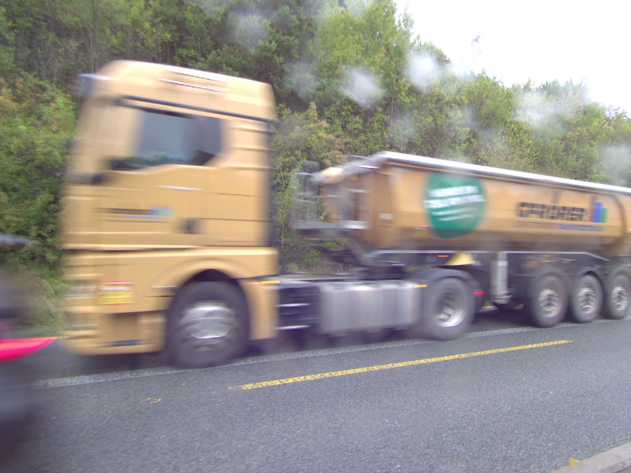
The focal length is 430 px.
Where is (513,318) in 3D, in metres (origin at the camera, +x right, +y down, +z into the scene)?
(3.74, 1.48, 7.81)

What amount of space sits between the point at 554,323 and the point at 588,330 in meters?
0.72

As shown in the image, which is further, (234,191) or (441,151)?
(441,151)

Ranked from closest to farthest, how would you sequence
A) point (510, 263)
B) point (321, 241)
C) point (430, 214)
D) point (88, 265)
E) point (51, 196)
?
point (88, 265)
point (321, 241)
point (430, 214)
point (510, 263)
point (51, 196)

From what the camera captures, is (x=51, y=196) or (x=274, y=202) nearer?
(x=274, y=202)

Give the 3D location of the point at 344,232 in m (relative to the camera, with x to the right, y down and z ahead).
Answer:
(0.43, -0.06, 6.22)

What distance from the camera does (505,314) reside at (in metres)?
7.69

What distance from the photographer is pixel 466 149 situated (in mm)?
7123

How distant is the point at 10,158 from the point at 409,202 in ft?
29.9

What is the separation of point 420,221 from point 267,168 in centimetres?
275

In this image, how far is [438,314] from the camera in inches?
278

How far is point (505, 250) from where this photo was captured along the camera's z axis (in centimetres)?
843

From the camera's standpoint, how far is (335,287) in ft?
20.4

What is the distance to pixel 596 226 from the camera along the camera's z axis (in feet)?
29.7

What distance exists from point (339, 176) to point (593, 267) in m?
7.27

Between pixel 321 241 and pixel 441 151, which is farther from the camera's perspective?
pixel 441 151

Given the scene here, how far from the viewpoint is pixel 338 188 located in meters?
6.15

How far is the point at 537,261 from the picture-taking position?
8.68 m

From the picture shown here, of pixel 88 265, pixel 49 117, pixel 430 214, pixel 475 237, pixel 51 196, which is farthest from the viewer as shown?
pixel 51 196

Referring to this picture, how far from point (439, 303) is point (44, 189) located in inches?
369

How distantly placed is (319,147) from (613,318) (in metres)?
7.72

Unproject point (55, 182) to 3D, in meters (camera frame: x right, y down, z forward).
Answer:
(-6.34, -1.26, 11.34)

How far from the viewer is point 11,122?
10506 mm
